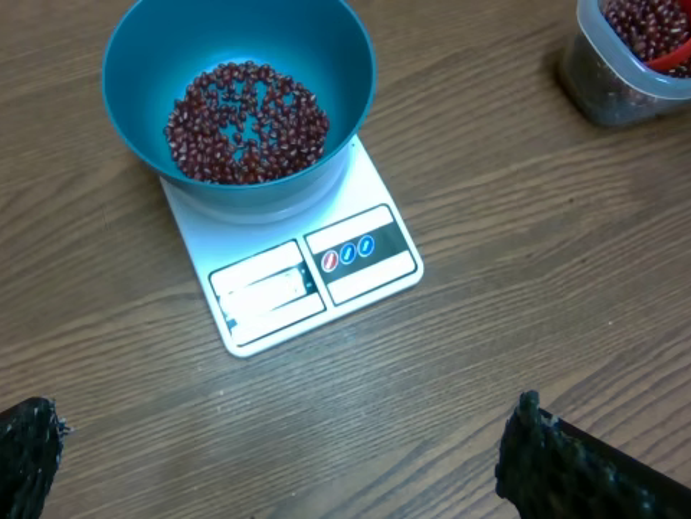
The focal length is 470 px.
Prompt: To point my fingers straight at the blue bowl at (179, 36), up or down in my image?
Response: up

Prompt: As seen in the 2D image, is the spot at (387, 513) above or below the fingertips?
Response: below

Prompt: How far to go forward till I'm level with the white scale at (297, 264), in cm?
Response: 22.5

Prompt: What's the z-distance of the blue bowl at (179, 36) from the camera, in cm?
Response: 33.0

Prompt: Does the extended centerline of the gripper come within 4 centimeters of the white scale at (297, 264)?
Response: nope

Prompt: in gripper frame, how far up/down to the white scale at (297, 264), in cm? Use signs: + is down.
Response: 7.6

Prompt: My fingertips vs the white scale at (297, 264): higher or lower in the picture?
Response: lower

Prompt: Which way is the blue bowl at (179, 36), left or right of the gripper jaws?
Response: left

